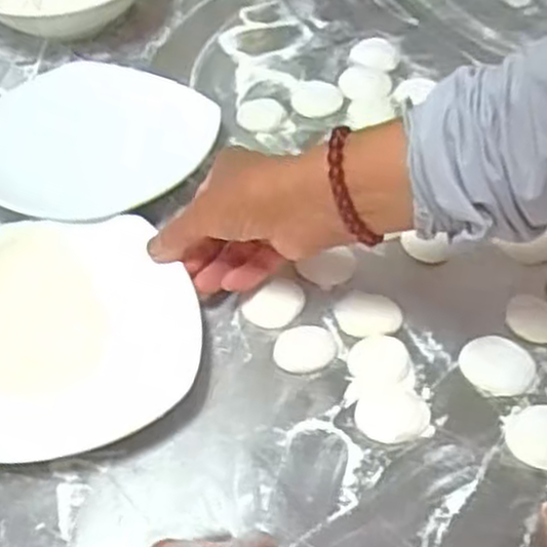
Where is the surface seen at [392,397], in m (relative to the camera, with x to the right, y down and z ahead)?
(0.069, 0.073, 0.472)

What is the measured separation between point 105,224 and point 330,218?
0.169 m

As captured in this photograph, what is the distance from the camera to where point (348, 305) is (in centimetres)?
52.3

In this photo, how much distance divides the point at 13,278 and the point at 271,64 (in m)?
0.315

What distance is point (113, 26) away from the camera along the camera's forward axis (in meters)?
0.752

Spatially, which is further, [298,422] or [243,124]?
[243,124]

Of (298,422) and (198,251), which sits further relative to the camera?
(198,251)

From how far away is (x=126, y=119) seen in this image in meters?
0.618

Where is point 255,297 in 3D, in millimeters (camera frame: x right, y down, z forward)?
(-13, 16, 519)

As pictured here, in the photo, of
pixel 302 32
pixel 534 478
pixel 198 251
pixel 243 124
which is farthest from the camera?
pixel 302 32

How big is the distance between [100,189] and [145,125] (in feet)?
0.267

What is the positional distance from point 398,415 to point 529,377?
0.280 feet

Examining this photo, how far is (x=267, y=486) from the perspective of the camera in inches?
17.21

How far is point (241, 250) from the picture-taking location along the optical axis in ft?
1.726

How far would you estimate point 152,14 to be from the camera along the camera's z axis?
0.770 m

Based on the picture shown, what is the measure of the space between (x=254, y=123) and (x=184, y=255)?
0.181 metres

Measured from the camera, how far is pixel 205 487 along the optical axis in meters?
0.436

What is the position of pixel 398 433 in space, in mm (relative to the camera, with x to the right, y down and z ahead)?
(71, 92, 457)

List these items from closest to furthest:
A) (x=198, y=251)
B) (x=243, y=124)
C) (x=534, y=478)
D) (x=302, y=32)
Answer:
(x=534, y=478) < (x=198, y=251) < (x=243, y=124) < (x=302, y=32)

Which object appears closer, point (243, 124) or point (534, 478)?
point (534, 478)

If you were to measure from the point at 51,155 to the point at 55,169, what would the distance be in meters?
0.020

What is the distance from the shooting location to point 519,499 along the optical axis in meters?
0.437

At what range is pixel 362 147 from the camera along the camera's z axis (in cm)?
42.4
